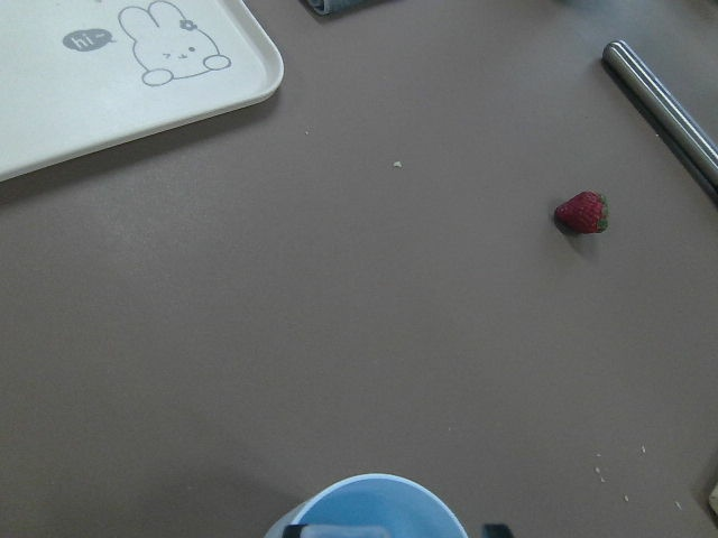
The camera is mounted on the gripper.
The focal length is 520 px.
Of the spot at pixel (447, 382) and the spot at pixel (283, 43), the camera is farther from the spot at pixel (283, 43).
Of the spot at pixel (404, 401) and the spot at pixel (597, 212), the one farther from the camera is the spot at pixel (597, 212).
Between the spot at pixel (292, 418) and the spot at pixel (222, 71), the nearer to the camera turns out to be the spot at pixel (292, 418).
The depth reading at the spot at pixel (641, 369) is 36.8 centimetres.
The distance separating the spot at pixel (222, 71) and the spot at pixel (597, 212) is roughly 27.8 centimetres.
